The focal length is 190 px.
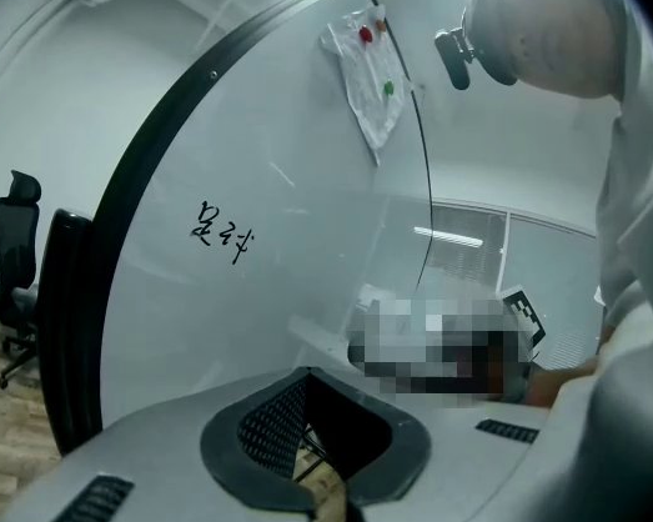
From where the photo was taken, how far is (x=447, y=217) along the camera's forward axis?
1696 millimetres

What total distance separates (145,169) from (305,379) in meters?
0.147

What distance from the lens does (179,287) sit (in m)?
0.102

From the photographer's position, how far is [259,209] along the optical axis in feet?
0.469

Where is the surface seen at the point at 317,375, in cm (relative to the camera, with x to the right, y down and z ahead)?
(-0.4, 6.1, 9.1)

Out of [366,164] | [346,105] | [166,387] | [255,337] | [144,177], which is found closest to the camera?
[144,177]

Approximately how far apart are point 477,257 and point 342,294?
1.760 m

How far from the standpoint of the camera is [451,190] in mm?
1728

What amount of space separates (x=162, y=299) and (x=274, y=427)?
102 millimetres

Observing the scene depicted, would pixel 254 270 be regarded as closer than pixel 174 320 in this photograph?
No

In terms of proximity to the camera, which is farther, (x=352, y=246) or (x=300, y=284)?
(x=352, y=246)

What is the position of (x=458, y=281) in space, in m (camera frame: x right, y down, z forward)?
(1.160, 0.162, 1.491)

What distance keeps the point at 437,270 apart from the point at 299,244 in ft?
5.797

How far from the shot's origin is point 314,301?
0.235 meters

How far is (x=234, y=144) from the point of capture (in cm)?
11.2

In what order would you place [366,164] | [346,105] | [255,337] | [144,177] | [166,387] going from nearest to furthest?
[144,177] → [166,387] → [255,337] → [346,105] → [366,164]

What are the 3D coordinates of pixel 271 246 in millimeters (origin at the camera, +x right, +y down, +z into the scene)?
(-48, -13, 161)

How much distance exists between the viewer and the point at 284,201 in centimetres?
16.2

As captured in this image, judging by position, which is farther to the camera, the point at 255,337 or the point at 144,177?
the point at 255,337

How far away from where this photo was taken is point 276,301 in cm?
18.1

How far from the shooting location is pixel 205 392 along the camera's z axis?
0.129 m

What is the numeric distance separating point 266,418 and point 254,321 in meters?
0.110

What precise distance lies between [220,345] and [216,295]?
0.047 metres
